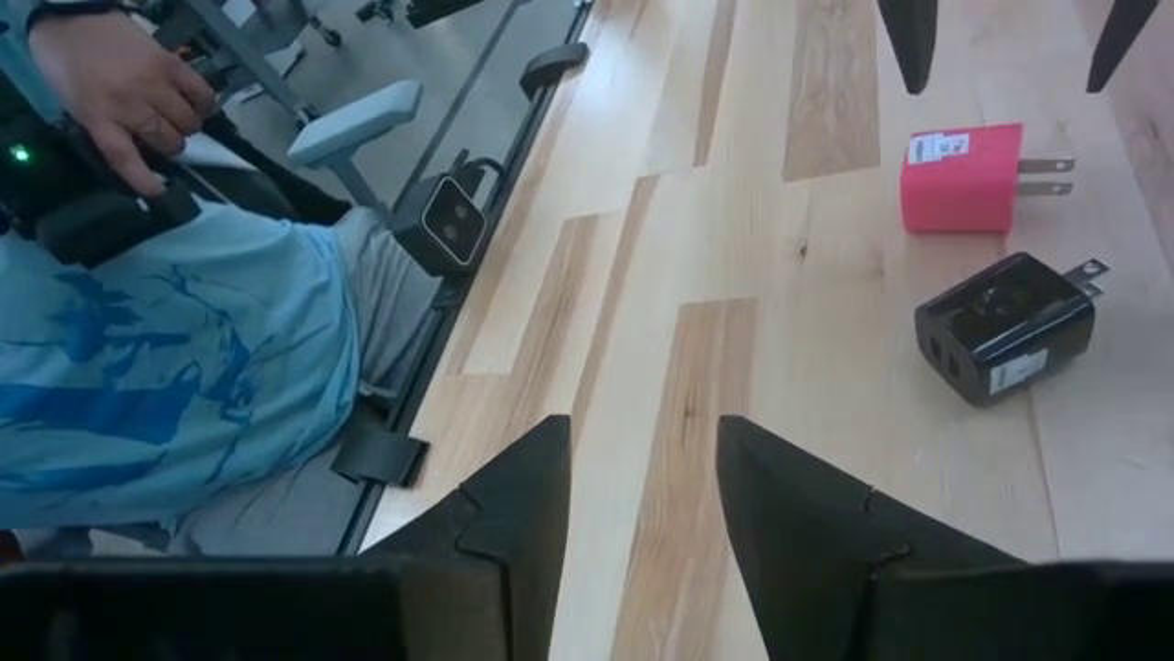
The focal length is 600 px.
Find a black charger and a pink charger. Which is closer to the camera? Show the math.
Black charger: at (1004, 327), depth ≈ 18.3 cm
Pink charger: at (963, 166), depth ≈ 22.4 cm
Compare the depths: 18.3 < 22.4
Closer to the camera: black charger
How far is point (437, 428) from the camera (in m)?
0.313
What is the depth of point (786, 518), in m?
0.078
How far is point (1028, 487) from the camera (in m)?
0.184
